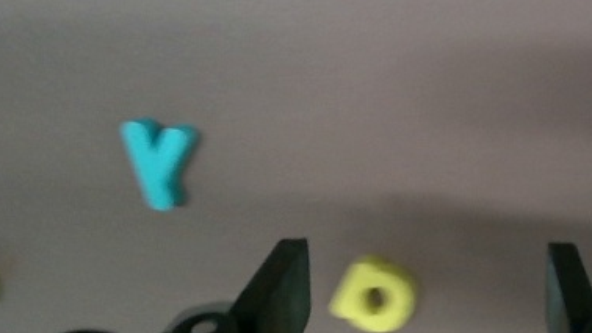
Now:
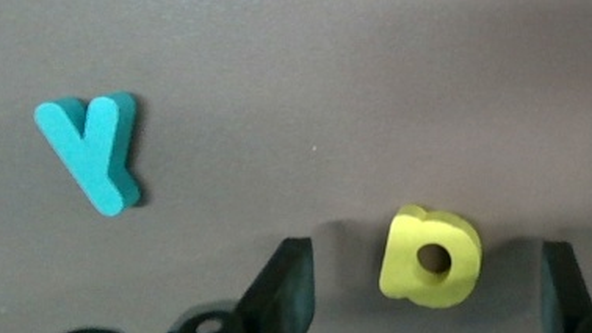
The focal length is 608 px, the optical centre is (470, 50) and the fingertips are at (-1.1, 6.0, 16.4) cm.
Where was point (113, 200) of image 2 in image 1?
[162, 200]
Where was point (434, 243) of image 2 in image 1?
[381, 288]
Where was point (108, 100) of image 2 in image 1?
[179, 131]
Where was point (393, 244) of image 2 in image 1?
[351, 281]
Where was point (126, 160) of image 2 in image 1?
[180, 172]
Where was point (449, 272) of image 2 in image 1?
[388, 309]
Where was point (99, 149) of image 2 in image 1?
[163, 161]
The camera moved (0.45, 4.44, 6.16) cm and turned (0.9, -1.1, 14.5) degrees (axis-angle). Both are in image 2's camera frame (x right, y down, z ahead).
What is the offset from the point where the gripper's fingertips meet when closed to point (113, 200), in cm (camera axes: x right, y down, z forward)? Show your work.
Same point in image 1: (162, 200)
Lens distortion: small
With the camera's turn undone = (162, 200) rotated by (-0.9, 1.1, -14.5) degrees = (223, 279)
Disparity in x = 223 - 113 = 110 px
Pixels from centre = 223 - 470 = -247 px
Depth = (focal length * move right - pixels from centre * move ahead) / disparity = (608 * 0.45 - (-247) * 6.16) / 110 = (273.6 - (-1521.52)) / 110 = 1795.12 / 110 = 16.3 cm
Right of the camera ≈ -9.7 cm
Down from the camera ≈ 4.1 cm
Offset = (right, down, depth) - fingertips = (-9.7, 4.1, 16.3) - (-1.1, 6.0, 16.4) = (-8.6, -1.9, -0.1) cm
Between the fingers? no
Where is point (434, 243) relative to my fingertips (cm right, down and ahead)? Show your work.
Same point in image 1: (381, 288)
Lens distortion: small
With the camera's turn undone = (381, 288) rotated by (-0.9, 1.1, -14.5) degrees = (456, 312)
Disparity in y = 312 - 243 = 69 px
Pixels from centre = 312 - 50 = 262 px
Depth = (focal length * move down - pixels from centre * move ahead) / disparity = (608 * 4.44 - 262 * 6.16) / 69 = (2699.52 - 1613.92) / 69 = 1085.6 / 69 = 15.7 cm
Right of the camera = (x - centre x) * depth / focal length = (434 - 470) * 15.7 / 608 = -0.9 cm
Down from the camera = (y - centre y) * depth / focal length = (243 - 50) * 15.7 / 608 = 5.0 cm
Offset = (right, down, depth) - fingertips = (-0.9, 5.0, 15.7) - (-1.1, 6.0, 16.4) = (0.2, -1.0, -0.7) cm
Between the fingers? maybe
